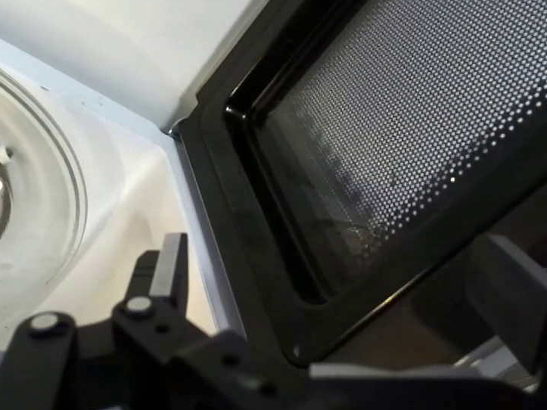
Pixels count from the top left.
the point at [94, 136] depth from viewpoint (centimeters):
31
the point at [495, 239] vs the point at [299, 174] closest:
point at [495, 239]
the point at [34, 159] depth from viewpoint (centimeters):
31
